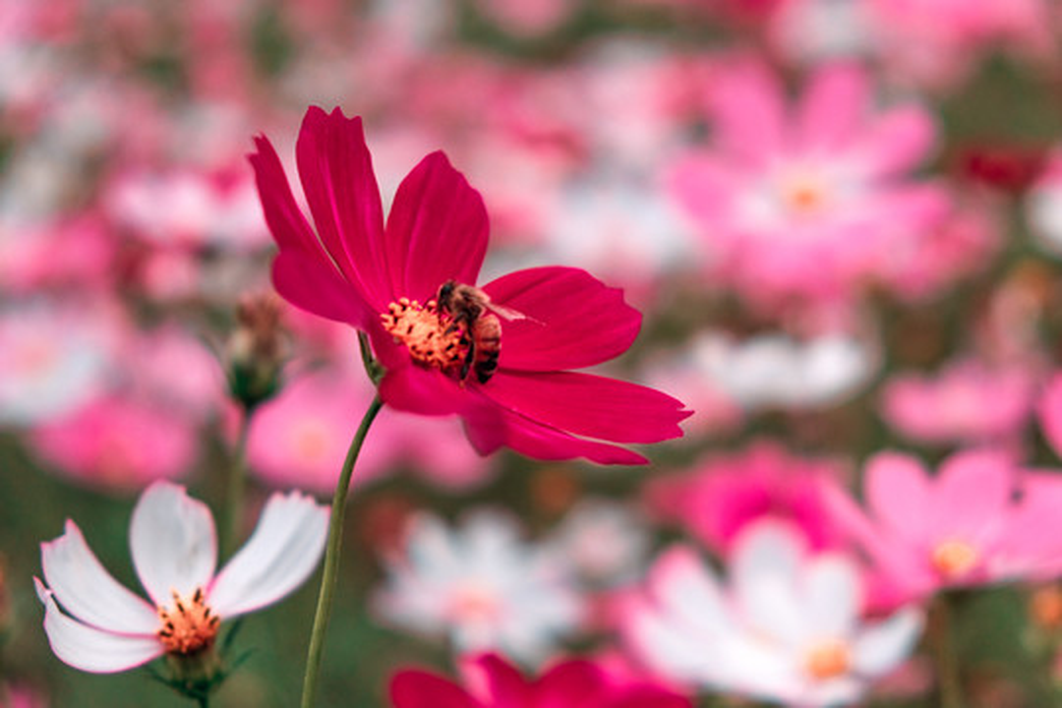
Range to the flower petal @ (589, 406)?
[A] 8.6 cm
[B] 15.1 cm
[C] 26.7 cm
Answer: C
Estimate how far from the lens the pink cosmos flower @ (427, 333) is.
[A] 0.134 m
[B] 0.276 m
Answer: B
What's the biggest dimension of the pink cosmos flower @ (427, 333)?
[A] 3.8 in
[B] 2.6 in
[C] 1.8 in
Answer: B
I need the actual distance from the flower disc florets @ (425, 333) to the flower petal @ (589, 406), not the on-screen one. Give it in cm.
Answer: 2.5 cm
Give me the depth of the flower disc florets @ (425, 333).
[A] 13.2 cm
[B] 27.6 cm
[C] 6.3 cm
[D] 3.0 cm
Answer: B
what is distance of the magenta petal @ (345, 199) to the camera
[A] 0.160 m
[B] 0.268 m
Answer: B
